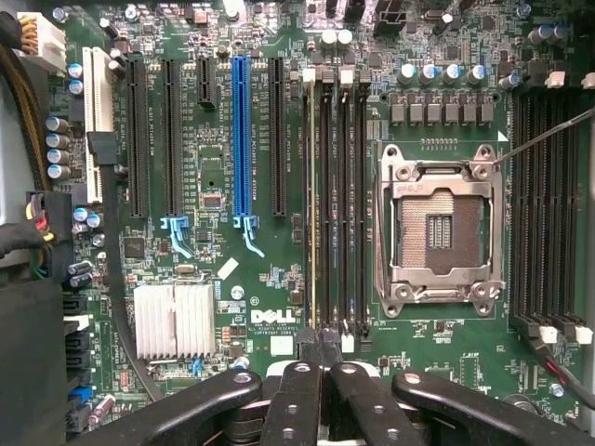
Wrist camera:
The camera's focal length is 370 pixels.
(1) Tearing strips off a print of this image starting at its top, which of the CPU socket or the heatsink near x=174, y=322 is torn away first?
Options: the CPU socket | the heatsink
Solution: the CPU socket
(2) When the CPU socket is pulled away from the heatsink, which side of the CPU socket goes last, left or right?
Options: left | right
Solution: left
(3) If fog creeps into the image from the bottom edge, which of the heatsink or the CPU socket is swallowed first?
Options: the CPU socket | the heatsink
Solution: the heatsink
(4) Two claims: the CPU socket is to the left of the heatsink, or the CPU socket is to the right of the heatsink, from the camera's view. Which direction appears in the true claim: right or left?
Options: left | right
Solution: right
